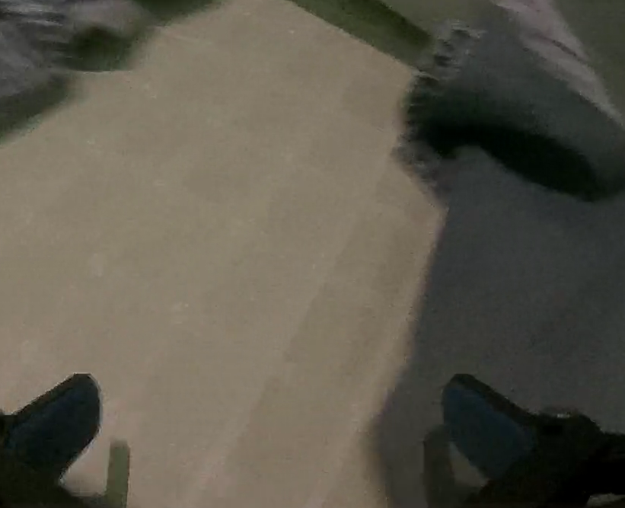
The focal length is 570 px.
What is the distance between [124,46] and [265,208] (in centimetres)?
12.4

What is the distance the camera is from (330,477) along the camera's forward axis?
0.19 m

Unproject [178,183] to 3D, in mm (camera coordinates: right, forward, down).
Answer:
(-58, 241, -31)

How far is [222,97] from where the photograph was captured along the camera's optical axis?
276 millimetres

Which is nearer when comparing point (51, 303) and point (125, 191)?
point (51, 303)

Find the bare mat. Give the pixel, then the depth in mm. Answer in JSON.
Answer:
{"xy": [197, 227], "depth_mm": 232}

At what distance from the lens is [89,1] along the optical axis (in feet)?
0.80

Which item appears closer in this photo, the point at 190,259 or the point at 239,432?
the point at 239,432

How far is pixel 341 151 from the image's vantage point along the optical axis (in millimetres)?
279

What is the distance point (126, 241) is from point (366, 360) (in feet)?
0.35

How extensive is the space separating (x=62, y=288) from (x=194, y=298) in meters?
0.05

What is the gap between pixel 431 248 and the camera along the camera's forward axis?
26.3 cm

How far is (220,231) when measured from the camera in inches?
9.20

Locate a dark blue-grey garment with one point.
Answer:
(562, 273)

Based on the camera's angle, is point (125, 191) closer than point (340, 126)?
Yes

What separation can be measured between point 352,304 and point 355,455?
6.3cm

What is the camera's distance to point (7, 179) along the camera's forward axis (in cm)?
21.5

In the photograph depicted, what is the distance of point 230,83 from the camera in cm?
28.3

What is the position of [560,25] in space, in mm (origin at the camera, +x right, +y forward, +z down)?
(139, 273, -125)
